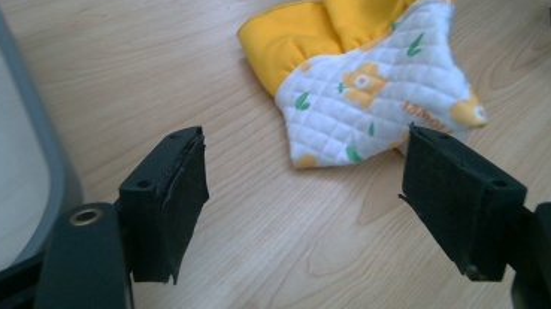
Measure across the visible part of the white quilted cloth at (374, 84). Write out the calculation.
Physical span ≈ 10.6 cm
Opposite edges: (282, 112), (452, 61)
Span in the image = sqrt((452 - 282)^2 + (112 - 61)^2) = 177 px
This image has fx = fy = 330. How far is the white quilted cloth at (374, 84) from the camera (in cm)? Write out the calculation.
Depth = focal length * physical span / span in the image = 330 * 10.6 / 177 = 19.8 cm
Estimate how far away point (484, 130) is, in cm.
24.6
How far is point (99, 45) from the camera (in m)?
0.276
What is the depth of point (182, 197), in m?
0.082
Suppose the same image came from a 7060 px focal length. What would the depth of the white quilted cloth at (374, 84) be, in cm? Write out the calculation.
Depth = focal length * physical span / span in the image = 7060 * 10.6 / 177 = 422.8 cm
